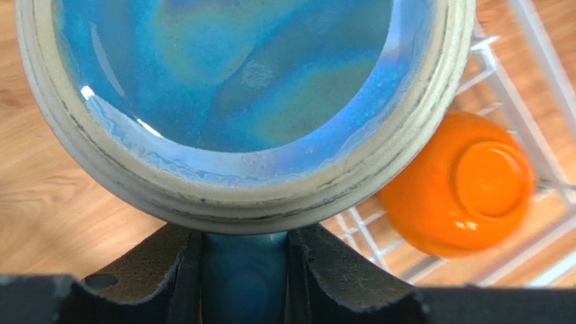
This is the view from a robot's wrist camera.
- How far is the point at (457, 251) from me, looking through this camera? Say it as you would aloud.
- Thirty-five centimetres
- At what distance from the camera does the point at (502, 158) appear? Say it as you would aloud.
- Thirty-two centimetres
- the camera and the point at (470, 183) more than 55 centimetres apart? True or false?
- False
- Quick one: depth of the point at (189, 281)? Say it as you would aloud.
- Eight centimetres
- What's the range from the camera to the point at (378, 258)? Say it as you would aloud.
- Forty-one centimetres
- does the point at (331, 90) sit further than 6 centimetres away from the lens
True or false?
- True
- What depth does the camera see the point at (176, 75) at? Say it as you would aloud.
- Nine centimetres
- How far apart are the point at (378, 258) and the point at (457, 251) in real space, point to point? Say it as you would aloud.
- Eight centimetres
